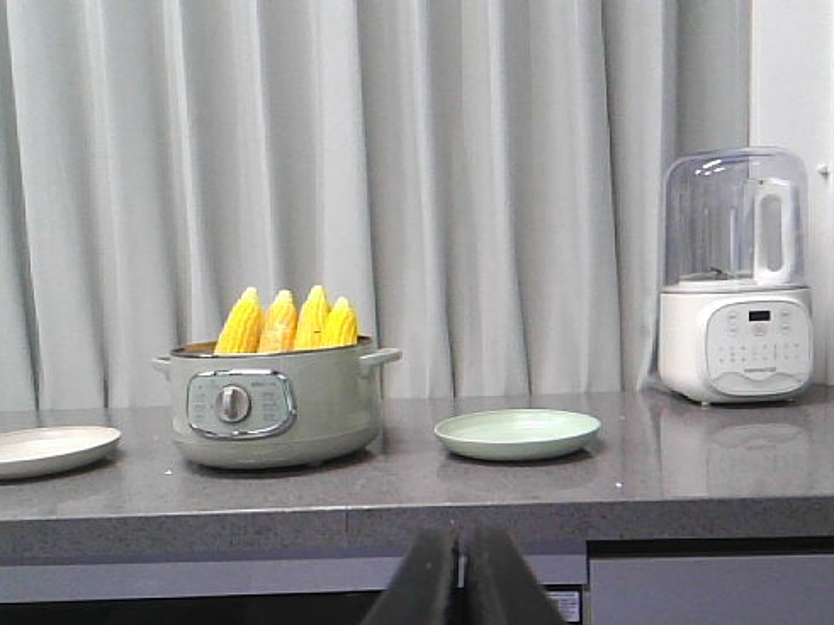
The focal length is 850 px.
> Sweeping a sheet leftward across the whole view, which ends up covered last: the white blender or the corn?
the corn
> From which side should air be blown at the white blender to move it away from the photo's middle, left or right?
left
